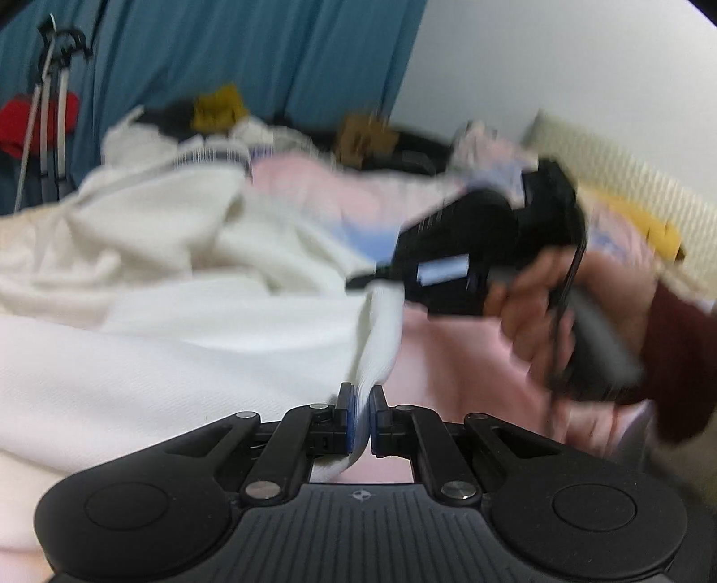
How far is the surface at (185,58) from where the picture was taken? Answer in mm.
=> Roughly 921 mm.
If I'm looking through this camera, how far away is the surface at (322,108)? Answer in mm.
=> Roughly 1479 mm.
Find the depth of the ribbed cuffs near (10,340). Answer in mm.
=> I can't spot any ribbed cuffs.
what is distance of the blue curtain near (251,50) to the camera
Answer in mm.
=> Roughly 1067 mm.
